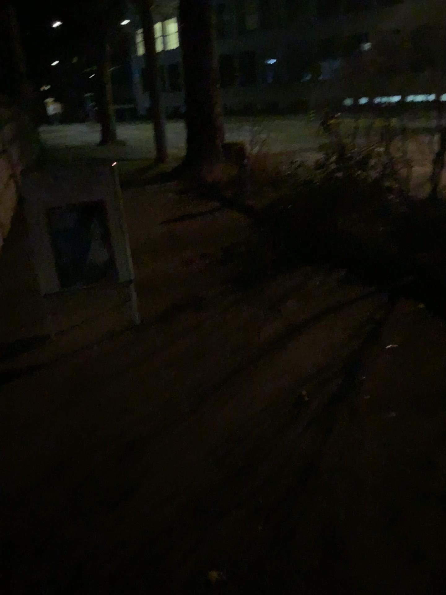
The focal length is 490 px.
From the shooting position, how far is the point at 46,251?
11.2 ft

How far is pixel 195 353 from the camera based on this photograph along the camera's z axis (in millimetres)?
3164

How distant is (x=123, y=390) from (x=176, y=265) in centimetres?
236

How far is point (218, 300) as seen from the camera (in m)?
4.06

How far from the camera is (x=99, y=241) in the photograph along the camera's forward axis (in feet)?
11.6

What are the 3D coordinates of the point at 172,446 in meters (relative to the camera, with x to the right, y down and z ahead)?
(-0.23, 0.72, 2.27)

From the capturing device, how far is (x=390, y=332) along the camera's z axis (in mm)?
3240

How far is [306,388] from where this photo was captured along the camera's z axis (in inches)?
105

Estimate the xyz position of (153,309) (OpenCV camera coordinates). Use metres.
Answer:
(-0.55, 0.15, 3.97)

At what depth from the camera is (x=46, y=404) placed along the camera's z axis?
2.71 meters

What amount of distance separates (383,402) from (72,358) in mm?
1960

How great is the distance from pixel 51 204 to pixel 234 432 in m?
2.09

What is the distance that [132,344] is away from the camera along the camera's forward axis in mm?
3381

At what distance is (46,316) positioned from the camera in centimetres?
395

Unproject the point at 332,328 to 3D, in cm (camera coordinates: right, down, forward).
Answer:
(76, 25, 337)
